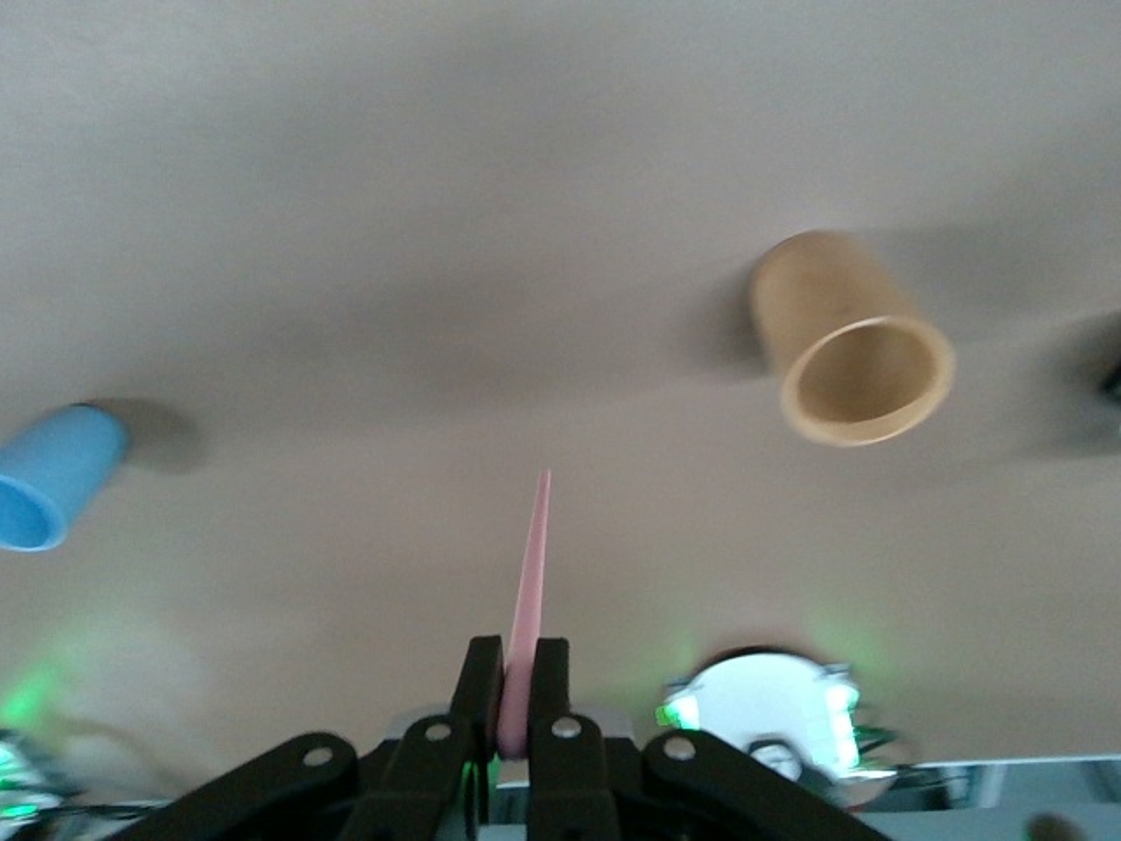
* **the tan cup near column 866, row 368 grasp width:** 8.2 centimeters.
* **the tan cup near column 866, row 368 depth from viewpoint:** 41.4 centimeters.
